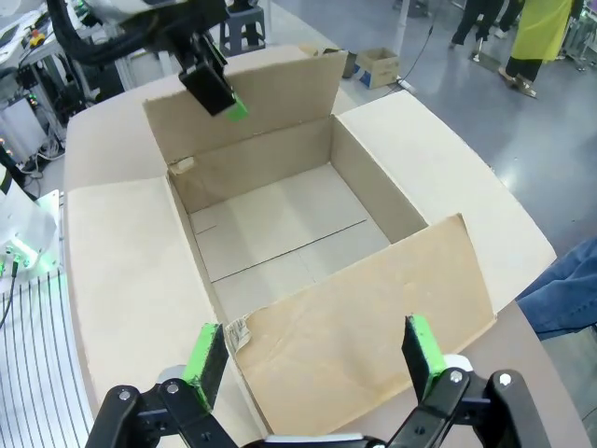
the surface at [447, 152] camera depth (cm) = 41.4
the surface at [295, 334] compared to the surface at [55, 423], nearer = surface at [295, 334]
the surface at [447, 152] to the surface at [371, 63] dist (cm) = 180.3
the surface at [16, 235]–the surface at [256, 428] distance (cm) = 62.6
